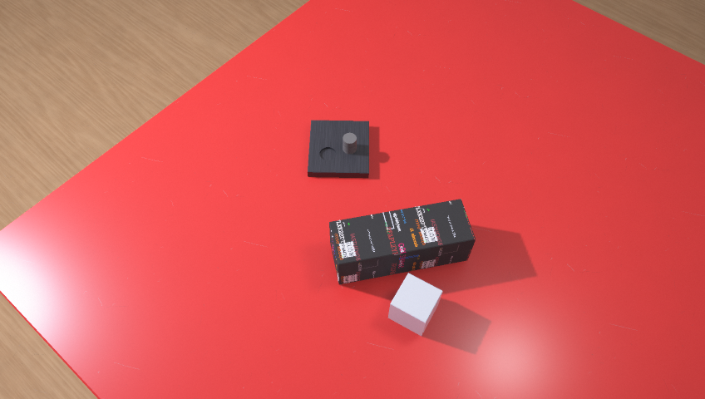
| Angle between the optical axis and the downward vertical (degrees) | 32 |
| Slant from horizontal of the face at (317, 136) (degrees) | 0 |
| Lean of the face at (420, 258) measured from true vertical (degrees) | 0 |
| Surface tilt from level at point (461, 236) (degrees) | 1 |
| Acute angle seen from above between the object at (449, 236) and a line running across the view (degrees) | 12 |
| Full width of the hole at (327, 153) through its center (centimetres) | 2 |
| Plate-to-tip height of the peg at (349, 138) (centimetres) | 2 |
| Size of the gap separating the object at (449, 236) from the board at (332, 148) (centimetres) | 8 |
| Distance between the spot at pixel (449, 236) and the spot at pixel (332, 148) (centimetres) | 20 |
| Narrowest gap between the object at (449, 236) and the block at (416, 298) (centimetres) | 2 |
